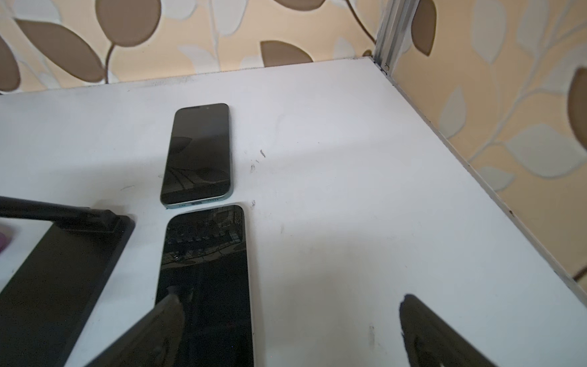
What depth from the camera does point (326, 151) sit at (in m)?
0.28

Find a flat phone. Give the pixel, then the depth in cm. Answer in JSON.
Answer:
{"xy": [205, 289], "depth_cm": 17.8}

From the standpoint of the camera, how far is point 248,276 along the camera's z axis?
0.616ft

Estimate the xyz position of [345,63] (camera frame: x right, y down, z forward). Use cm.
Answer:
(9.4, -20.7, 41.5)

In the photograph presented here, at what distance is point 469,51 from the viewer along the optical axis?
0.902 ft

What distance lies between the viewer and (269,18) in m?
0.38

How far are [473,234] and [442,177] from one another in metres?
0.07

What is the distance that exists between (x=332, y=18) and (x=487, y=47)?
251 mm

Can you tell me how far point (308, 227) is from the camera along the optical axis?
0.714 ft

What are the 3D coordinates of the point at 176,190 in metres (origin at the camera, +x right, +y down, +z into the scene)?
(-0.122, 0.007, 0.230)

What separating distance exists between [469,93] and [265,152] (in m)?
0.26

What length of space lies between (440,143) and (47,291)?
16.75 inches

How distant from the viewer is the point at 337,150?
11.07 inches

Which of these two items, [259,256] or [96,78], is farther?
[96,78]

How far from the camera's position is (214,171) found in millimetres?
247

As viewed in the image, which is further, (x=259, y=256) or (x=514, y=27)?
(x=514, y=27)

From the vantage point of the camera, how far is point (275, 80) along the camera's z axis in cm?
37.7

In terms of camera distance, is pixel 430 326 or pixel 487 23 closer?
pixel 430 326
